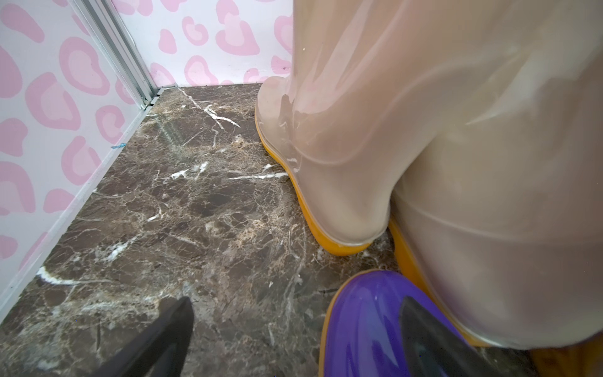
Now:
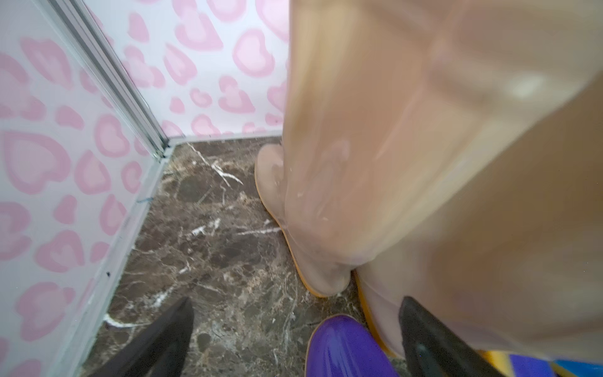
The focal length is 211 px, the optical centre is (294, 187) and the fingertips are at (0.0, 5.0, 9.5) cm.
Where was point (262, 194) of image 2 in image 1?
[263, 133]
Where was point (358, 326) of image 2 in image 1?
[408, 285]
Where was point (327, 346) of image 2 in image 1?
[359, 316]
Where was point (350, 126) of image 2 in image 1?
out of view
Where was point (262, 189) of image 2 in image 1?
[262, 126]
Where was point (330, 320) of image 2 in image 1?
[362, 276]
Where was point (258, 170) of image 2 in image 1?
[259, 107]
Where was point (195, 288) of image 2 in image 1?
[165, 239]
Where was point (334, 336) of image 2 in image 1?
[370, 299]
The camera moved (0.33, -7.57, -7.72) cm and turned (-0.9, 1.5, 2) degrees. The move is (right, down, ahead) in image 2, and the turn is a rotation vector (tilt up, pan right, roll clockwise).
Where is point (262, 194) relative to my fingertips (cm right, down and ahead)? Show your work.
Same point in image 1: (263, 133)
Lens distortion: small
With the camera's turn undone = (263, 133) rotated by (0.9, -1.5, -2) degrees = (255, 130)
Parallax in y = 130 - 194 = -64 px
Pixels from centre = 130 - 187 = -57 px
Depth = (focal length × move down - pixels from centre × move ahead) / parallax = (211 × (-7.57) - (-57) × (-7.72)) / (-64) = (-1597.27 - 440.04) / (-64) = -2037.31 / (-64) = 31.8 cm
Right of the camera ≈ -4.9 cm
Down from the camera ≈ 0.9 cm
From the fingertips = (right, down, depth) - fingertips = (-4.9, 0.9, 31.8) - (0.0, 5.0, 9.5) = (-4.9, -4.1, 22.3) cm
Is that point where the fingertips would close? no
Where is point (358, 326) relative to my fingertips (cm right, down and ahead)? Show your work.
Same point in image 1: (408, 285)
Lens distortion: small, but non-square pixels can throw off triangulation
Depth by eye ≈ 20.9 cm
Right of the camera ≈ 6.4 cm
Down from the camera ≈ 12.9 cm
From the fingertips = (right, down, depth) - fingertips = (6.4, 12.9, 20.9) - (0.0, 5.0, 9.5) = (6.4, 7.9, 11.4) cm
Is that point where the fingertips would close? no
